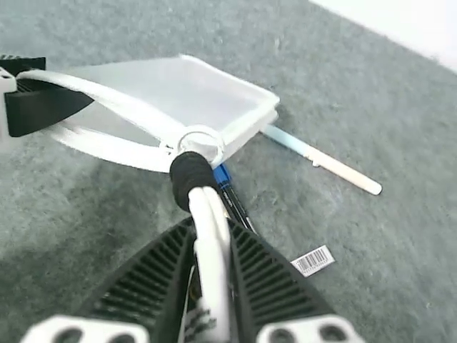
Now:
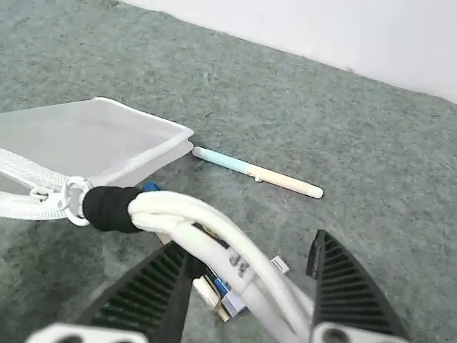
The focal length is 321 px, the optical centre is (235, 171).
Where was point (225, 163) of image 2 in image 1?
[284, 141]
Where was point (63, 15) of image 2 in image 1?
out of view
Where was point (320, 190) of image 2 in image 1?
[379, 186]
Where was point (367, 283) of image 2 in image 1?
on the gripper
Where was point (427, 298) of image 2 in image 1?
out of view
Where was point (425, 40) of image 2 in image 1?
out of view
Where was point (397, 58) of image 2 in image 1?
out of view
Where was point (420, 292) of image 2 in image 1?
out of view
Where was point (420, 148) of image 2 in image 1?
out of view
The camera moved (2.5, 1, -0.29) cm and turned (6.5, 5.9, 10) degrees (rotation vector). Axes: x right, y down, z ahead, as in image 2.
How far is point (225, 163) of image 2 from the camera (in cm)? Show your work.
Same point in image 1: (284, 141)
Lens distortion: small
Without the rotation = (284, 141) rotated by (-6.5, -5.9, -10) degrees = (248, 172)
Parallax in x = 248 − 225 = 23 px
Pixels from centre = 248 − 235 = 13 px
Depth = (focal length × move right − pixels from centre × move ahead) / parallax = (321 × 2.5 − 13 × (-0.29)) / 23 = (802.5 − (-3.77)) / 23 = 806.27 / 23 = 35.1 cm
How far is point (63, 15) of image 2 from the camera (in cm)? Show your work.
Same point in image 1: out of view, so can't triangulate
Estimated depth ≈ 53.4 cm
